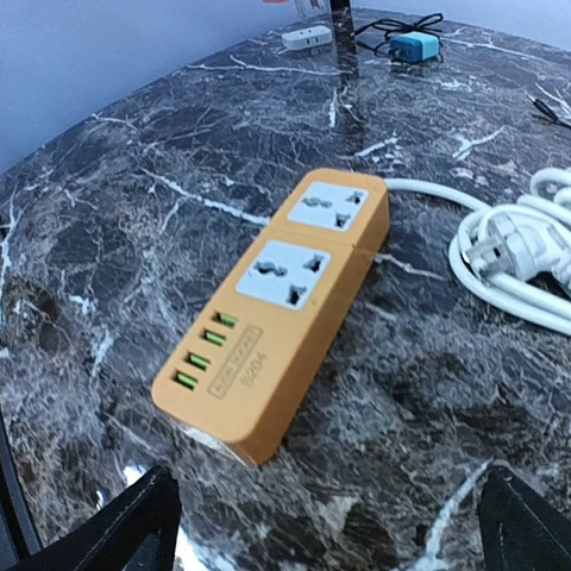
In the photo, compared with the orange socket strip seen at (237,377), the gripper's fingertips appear lower.
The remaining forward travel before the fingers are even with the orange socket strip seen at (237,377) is 6 cm.
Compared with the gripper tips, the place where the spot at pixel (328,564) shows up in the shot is lower.
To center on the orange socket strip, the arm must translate left.
